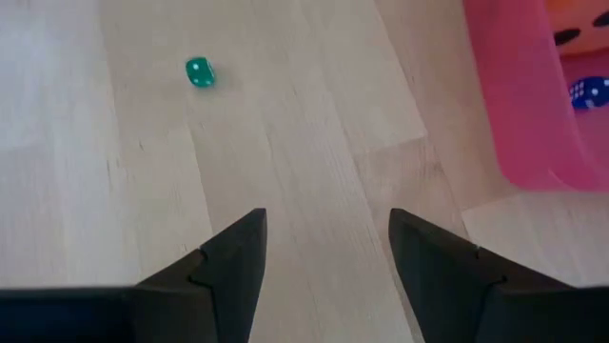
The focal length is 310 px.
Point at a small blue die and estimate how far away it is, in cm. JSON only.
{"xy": [589, 92], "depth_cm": 17.1}
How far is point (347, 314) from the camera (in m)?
0.167
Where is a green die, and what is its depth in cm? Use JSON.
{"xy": [199, 72], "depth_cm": 19.2}
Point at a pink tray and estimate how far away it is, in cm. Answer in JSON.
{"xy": [519, 113], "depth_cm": 15.6}
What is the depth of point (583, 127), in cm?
17.6
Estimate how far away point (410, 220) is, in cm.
9.3
